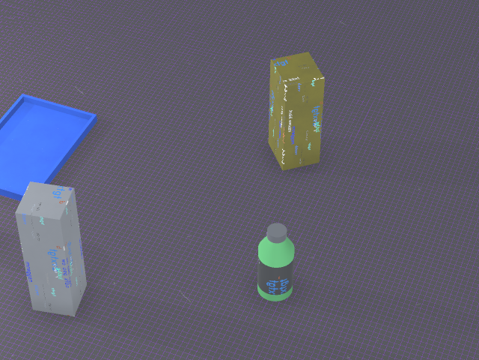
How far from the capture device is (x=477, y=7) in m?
2.426

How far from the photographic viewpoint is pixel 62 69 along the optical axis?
227.7cm

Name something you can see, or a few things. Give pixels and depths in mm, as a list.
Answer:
- box (52,247): 1731 mm
- tray (38,142): 2121 mm

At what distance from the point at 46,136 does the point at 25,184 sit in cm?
12.8

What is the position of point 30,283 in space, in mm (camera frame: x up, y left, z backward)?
(-156, 318, -1798)

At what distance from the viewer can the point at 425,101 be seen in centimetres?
221.0

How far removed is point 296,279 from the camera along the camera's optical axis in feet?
6.201

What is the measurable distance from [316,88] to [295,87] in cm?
4.0

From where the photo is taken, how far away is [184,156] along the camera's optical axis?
82.65 inches

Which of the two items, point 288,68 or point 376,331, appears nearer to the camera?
point 376,331

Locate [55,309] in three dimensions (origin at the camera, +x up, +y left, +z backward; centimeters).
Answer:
(-20.0, 28.4, -183.0)

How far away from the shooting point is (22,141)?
2.123m

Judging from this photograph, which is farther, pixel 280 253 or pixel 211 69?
pixel 211 69

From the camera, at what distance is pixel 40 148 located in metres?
2.108

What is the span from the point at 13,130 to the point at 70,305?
459mm

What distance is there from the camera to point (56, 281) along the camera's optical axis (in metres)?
1.783

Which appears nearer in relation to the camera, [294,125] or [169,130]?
[294,125]

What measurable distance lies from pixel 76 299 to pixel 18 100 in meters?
0.508
